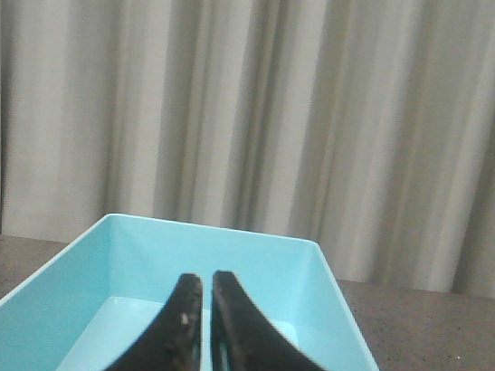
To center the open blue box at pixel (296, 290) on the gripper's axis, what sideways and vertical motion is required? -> right 10.5 cm; down 19.7 cm
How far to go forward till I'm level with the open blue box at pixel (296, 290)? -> approximately 33.2 cm
